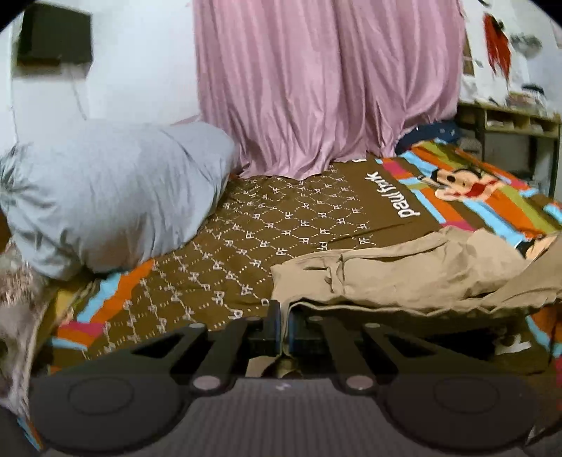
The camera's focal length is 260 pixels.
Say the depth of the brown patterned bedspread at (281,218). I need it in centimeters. roughly 82.8 centimeters
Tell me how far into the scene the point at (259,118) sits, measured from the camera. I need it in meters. roughly 1.269 meters
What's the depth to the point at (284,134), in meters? roughly 1.256 meters
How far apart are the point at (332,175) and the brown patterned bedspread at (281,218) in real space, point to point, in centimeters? roughly 40.1 centimeters
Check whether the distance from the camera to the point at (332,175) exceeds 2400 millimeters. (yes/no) no
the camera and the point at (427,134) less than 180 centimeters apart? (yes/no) yes
